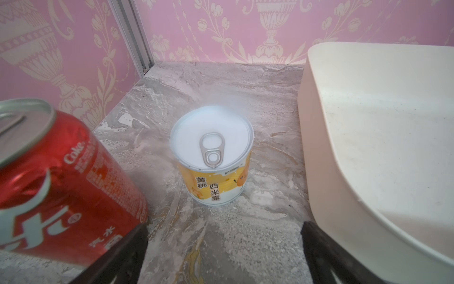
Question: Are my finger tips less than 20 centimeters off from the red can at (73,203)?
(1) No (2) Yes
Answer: 2

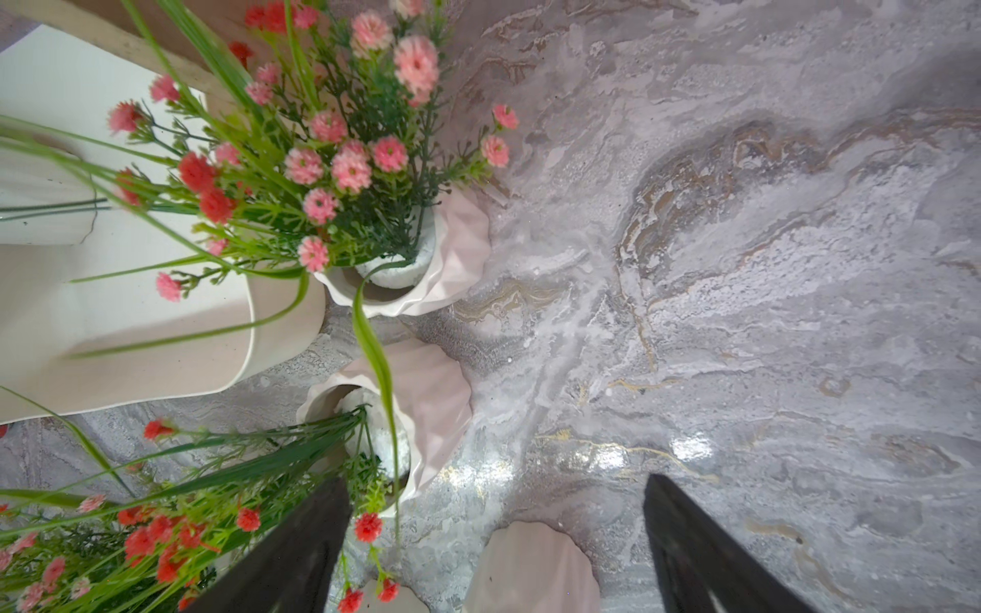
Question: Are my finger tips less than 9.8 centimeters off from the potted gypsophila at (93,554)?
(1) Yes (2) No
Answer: 2

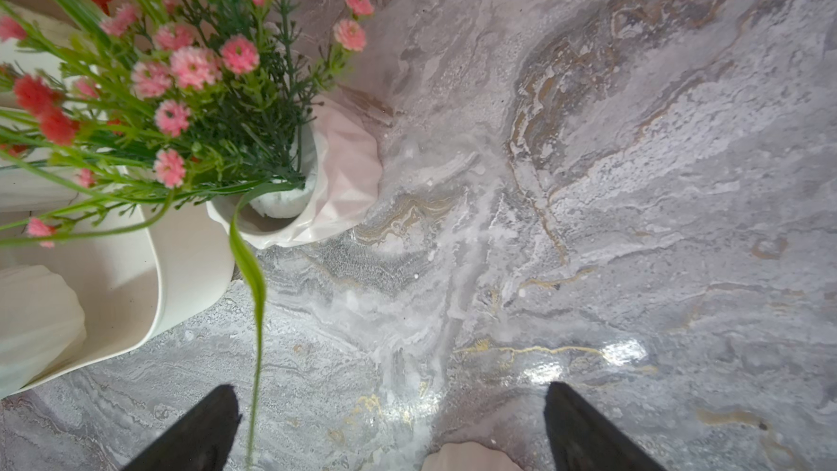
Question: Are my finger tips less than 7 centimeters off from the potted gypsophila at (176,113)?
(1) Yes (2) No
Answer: 2

